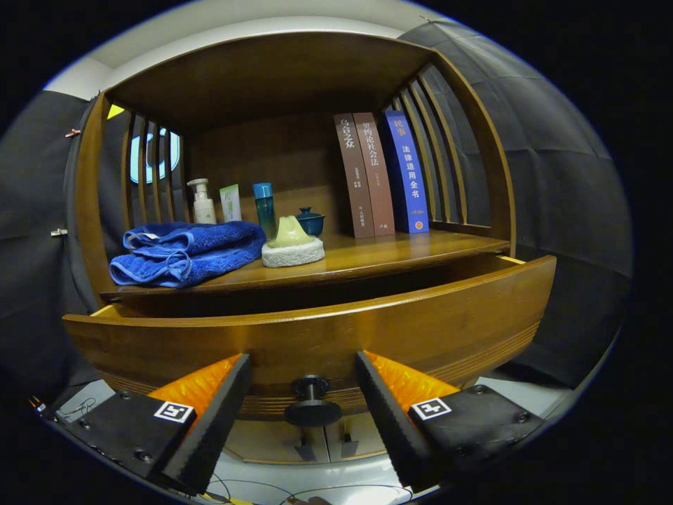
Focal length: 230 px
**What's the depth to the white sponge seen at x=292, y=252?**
About 24.8 cm.

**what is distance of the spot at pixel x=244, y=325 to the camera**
The camera is 12.5 cm from the spot at pixel x=244, y=325.

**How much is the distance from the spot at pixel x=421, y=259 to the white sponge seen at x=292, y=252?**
Straight line: 13.8 cm.

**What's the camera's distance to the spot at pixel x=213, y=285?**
About 19.8 cm from the camera.

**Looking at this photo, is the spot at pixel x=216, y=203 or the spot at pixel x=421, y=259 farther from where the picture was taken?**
Probably the spot at pixel x=216, y=203.

